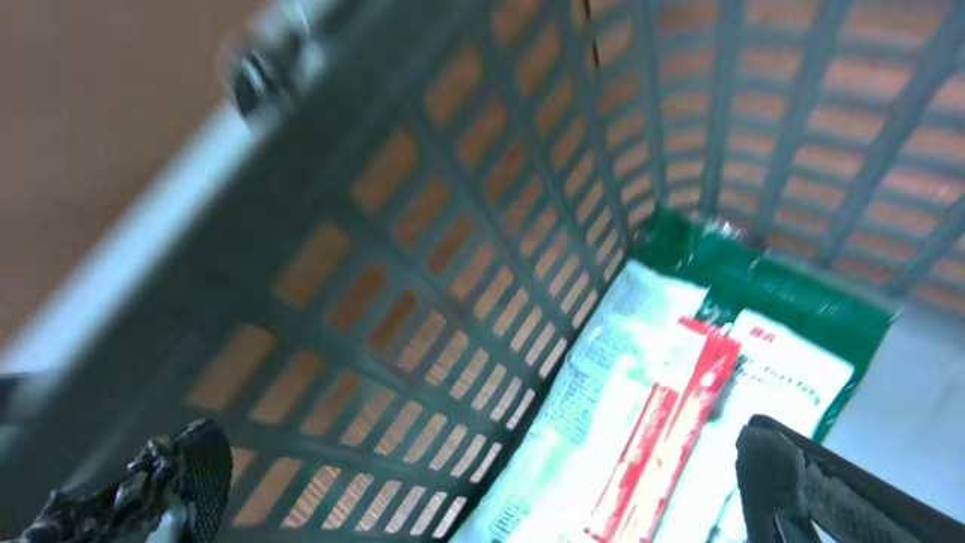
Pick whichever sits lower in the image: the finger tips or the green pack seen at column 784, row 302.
The finger tips
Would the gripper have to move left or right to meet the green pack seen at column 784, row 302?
Right
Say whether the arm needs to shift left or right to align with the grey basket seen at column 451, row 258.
Left
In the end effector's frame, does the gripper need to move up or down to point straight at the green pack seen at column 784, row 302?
Down
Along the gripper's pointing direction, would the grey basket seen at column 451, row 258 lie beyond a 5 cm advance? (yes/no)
Yes
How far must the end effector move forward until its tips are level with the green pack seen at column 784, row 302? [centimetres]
16.7 cm
